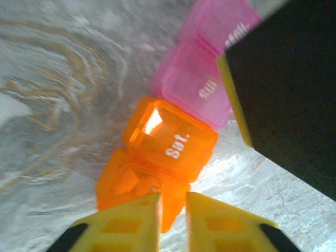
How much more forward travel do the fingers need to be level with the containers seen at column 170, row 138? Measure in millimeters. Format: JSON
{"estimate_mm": 12}
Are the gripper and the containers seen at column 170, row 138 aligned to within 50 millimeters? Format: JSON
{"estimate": true}
